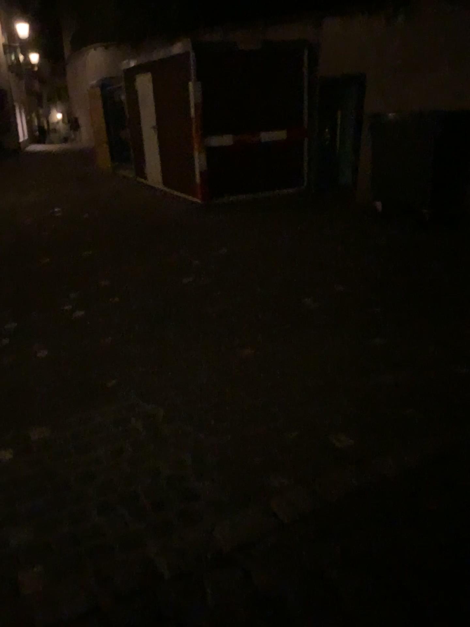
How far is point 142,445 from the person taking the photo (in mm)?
2520

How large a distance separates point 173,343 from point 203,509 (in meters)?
1.71

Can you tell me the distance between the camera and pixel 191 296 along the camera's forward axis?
4633 millimetres

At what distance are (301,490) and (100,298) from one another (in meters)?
3.09

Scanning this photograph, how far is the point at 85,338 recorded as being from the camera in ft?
12.7

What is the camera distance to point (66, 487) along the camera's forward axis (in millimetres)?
2244

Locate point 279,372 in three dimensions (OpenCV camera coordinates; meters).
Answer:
(0.27, 0.40, 3.17)

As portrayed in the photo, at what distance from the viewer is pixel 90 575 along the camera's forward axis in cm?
180

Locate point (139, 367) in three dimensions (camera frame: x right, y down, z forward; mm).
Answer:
(-598, 385, 3336)

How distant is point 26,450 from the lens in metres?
2.50

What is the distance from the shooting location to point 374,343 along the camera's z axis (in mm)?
3477

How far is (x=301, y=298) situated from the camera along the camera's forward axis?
172 inches

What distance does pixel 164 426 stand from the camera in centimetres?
267

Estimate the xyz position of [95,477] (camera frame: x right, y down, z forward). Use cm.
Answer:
(-61, 75, 230)

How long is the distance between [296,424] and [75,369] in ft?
4.96
